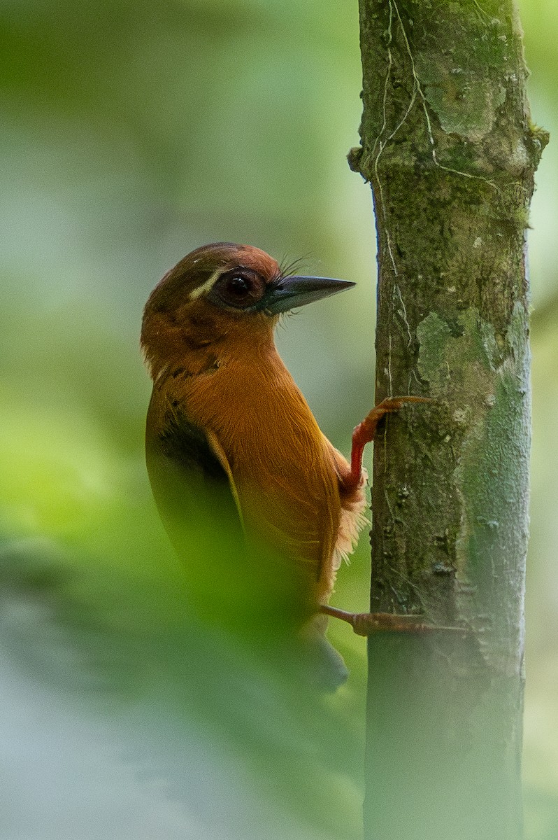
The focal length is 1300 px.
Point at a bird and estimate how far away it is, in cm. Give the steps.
Location: (248, 437)
Edges: (201, 248), (298, 625)
Span in the image = √((298 − 201)² + (625 − 248)²) = 389 px
Actual span ≈ 6.5 cm
Distance = focal length × actual span ÷ span in the image = 1300 × 6.5 ÷ 389 = 21.7 cm
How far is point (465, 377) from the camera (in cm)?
16.2
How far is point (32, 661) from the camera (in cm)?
9.8
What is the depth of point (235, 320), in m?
0.226
